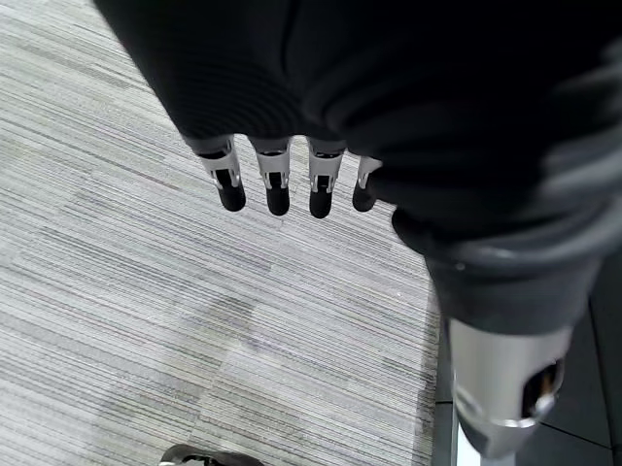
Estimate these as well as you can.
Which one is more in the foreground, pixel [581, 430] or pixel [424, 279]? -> pixel [581, 430]
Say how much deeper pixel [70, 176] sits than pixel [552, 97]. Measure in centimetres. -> 61.7
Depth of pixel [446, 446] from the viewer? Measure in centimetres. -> 54.1
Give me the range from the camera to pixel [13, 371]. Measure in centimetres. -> 48.4
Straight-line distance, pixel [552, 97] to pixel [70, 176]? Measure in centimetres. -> 84.8
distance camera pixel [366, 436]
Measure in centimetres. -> 59.6
